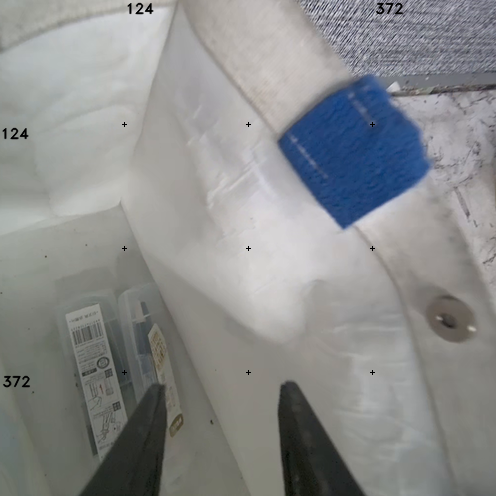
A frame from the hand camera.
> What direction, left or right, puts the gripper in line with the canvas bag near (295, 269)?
Right
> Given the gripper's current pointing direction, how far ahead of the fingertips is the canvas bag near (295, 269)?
Approximately 6.6 centimetres
